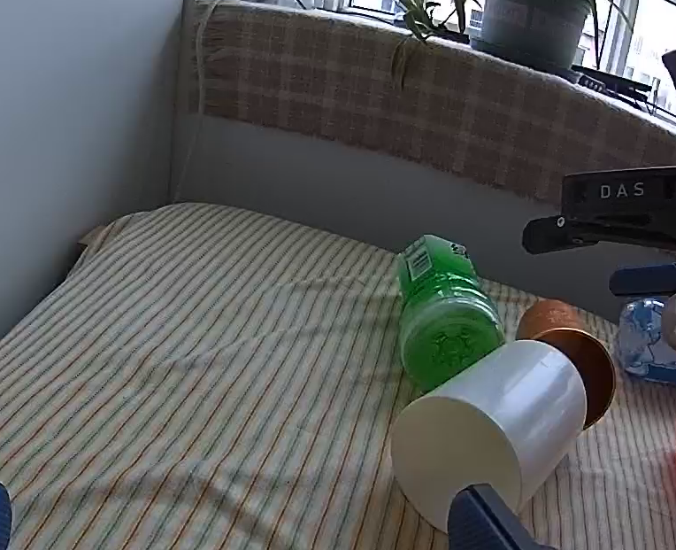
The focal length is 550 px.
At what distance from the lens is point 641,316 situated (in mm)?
392

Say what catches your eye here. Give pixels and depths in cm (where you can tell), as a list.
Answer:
- orange cup (572,347)
- green bottle (447,312): 30.6 cm
- white cup (487,431): 21.2 cm

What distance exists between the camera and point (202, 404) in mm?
269

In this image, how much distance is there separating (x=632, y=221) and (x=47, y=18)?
0.384m

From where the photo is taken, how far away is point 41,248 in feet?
1.303

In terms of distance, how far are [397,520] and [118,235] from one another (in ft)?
1.032

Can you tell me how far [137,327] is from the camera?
31.5 cm

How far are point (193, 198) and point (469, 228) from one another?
31.3cm

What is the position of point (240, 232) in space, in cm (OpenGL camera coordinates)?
(-8.3, 3.7, -46.2)

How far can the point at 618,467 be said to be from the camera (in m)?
0.304

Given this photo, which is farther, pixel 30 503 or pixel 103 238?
pixel 103 238

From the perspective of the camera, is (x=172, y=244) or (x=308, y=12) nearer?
(x=172, y=244)

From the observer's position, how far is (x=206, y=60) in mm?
549

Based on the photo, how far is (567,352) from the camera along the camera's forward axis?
11.92 inches

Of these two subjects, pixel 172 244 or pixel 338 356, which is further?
pixel 172 244

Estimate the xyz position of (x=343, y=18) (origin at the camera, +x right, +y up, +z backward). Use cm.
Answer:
(1.7, 27.3, -54.0)

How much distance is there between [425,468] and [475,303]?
0.106m

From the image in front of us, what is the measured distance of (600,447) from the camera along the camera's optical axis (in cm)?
31.8
